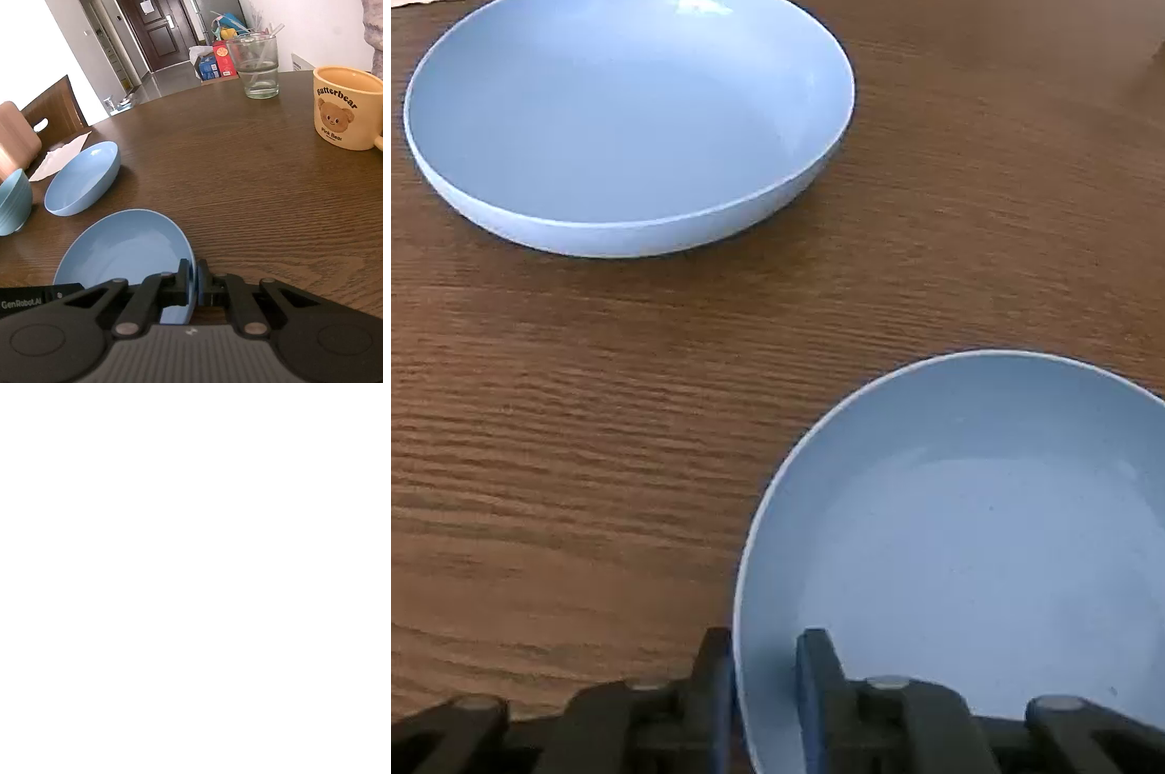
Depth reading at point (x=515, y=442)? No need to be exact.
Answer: 8 in
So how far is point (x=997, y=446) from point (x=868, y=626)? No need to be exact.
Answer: 2 in
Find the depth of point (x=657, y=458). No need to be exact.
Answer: 8 in
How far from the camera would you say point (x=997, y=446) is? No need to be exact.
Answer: 8 in
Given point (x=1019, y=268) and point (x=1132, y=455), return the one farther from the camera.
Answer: point (x=1019, y=268)
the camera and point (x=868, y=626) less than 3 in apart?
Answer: nope
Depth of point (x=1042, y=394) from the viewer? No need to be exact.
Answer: 8 in
